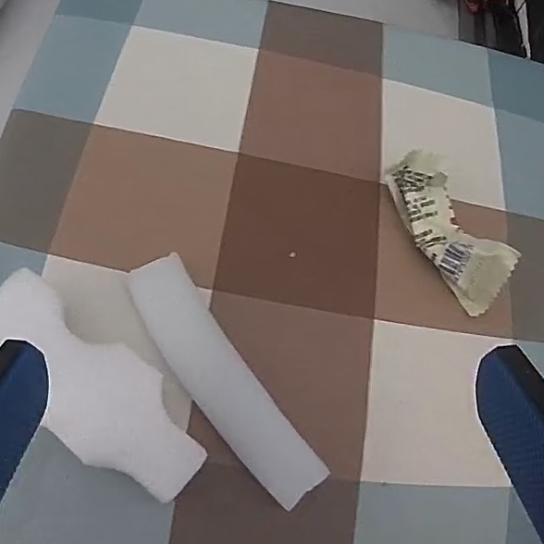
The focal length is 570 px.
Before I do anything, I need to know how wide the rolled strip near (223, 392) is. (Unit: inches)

About 0.9 inches

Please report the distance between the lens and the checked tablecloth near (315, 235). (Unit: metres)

About 0.231 metres

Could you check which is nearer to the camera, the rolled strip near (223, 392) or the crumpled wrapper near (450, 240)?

The rolled strip

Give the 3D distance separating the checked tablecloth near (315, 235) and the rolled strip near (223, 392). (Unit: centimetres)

About 7.8 centimetres

